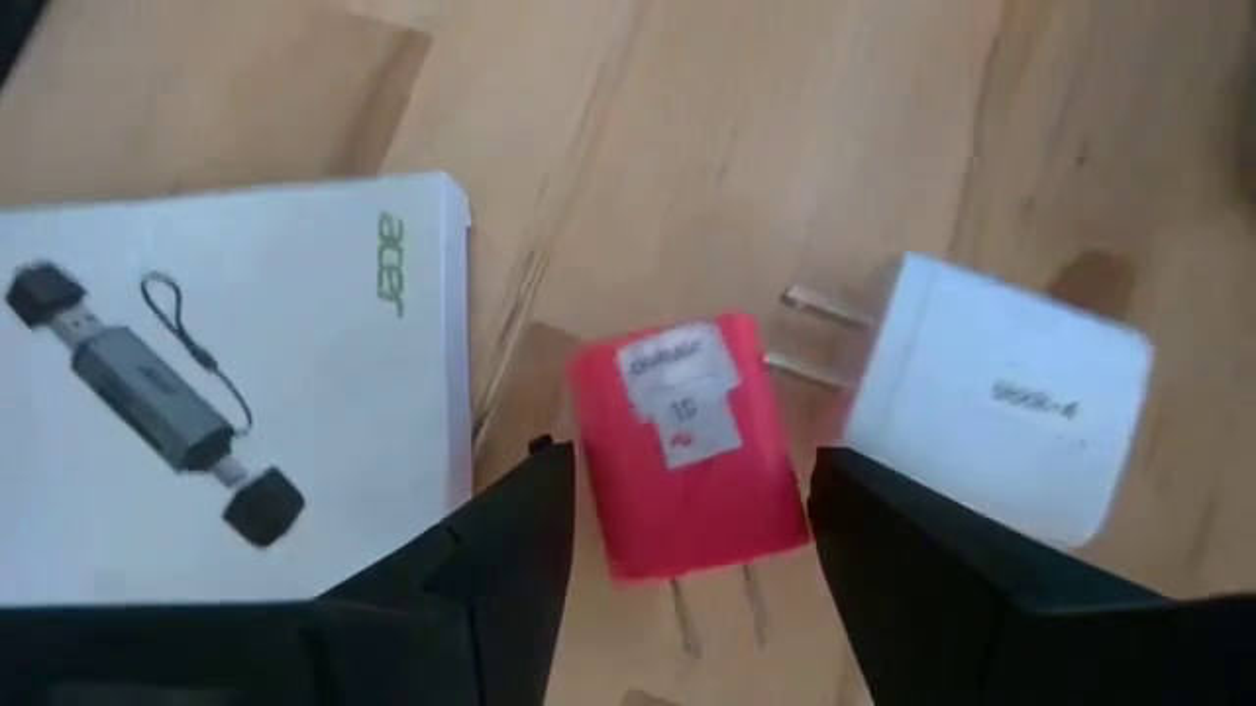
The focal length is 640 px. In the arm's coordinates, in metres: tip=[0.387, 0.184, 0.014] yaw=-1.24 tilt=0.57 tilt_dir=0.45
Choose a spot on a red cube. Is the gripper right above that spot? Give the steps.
Red cube: at (685, 450)
Where the gripper would land: (701, 465)
Offset right in the image ≈ -0.003 m
Offset up in the image ≈ 0.003 m
Image right, in the arm's axes = (cos(yaw), sin(yaw)) = (cos(-1.24), sin(-1.24)) = (0.325, -0.946)
Image up, in the arm's axes = (-sin(yaw), cos(yaw)) = (0.946, 0.325)
Move = offset right · image right + offset up · image up = -0.003 · (0.325, -0.946) + 0.003 · (0.946, 0.325) = (0.002, 0.004) m
Target = tip + move = (0.387, 0.184) + (0.002, 0.004) = (0.389, 0.188) m
Distance to move = √(0.002² + 0.004²) = 0.004 m
Lined up (within 0.02 m)? 0.004 < 0.02, so yes
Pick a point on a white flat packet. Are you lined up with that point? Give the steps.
White flat packet: at (216, 410)
Where the gripper would land: (701, 465)
Offset right in the image ≈ -0.090 m
Offset up in the image ≈ 0.010 m
Image right, in the arm's axes = (cos(yaw), sin(yaw)) = (cos(-1.24), sin(-1.24)) = (0.325, -0.946)
Image up, in the arm's axes = (-sin(yaw), cos(yaw)) = (0.946, 0.325)
Move = offset right · image right + offset up · image up = -0.090 · (0.325, -0.946) + 0.010 · (0.946, 0.325) = (-0.020, 0.088) m
Target = tip + move = (0.387, 0.184) + (-0.020, 0.088) = (0.367, 0.272) m
Distance to move = √((-0.020)² + 0.088²) = 0.090 m
Lined up (within 0.02 m)? 0.090 ≥ 0.02, so no
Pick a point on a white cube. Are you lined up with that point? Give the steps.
White cube: at (1001, 424)
Where the gripper would land: (701, 465)
Offset right in the image ≈ 0.049 m
Offset up in the image ≈ 0.007 m
Image right, in the arm's axes = (cos(yaw), sin(yaw)) = (cos(-1.24), sin(-1.24)) = (0.325, -0.946)
Image up, in the arm's axes = (-sin(yaw), cos(yaw)) = (0.946, 0.325)
Move = offset right · image right + offset up · image up = 0.049 · (0.325, -0.946) + 0.007 · (0.946, 0.325) = (0.023, -0.044) m
Target = tip + move = (0.387, 0.184) + (0.023, -0.044) = (0.410, 0.140) m
Distance to move = √(0.023² + (-0.044)²) = 0.050 m
Lined up (within 0.02 m)? 0.050 ≥ 0.02, so no
